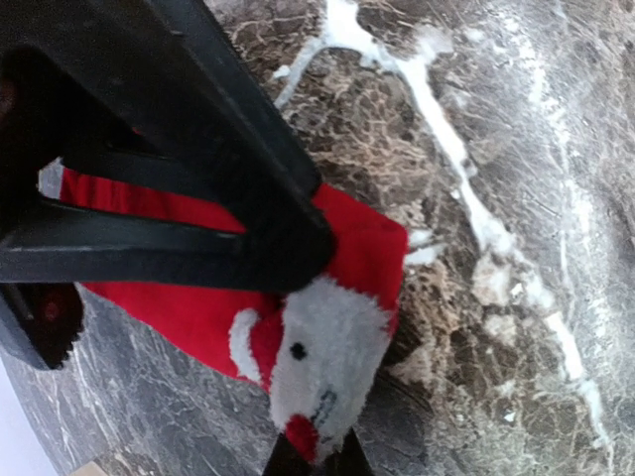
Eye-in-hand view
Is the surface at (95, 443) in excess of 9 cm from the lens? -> Yep.
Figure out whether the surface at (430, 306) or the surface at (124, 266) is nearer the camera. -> The surface at (124, 266).
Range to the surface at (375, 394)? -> 10.1 cm.
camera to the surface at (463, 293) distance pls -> 8.5 cm.
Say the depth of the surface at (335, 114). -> 9.2 cm.
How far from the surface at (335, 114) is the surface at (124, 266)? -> 6.8 cm.
